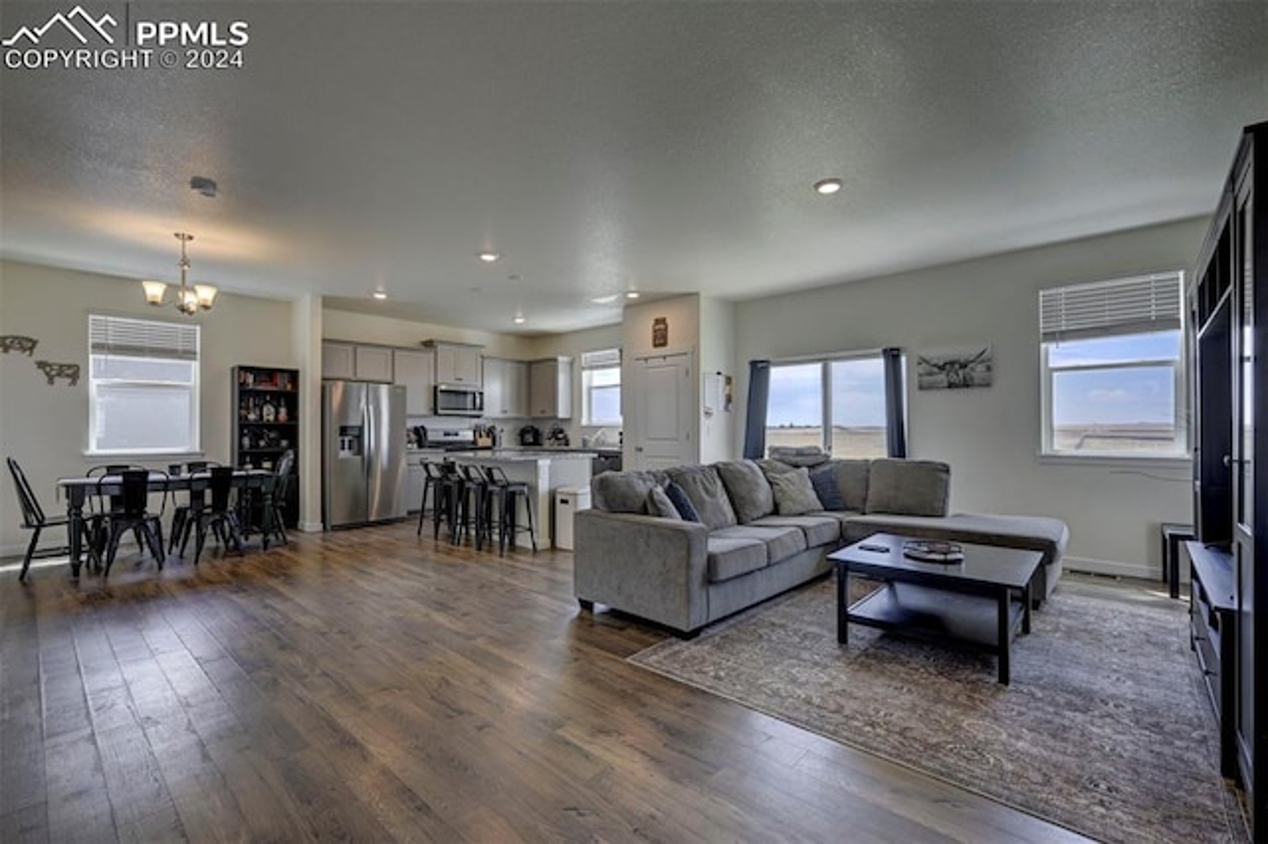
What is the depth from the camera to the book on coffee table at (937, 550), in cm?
337.3
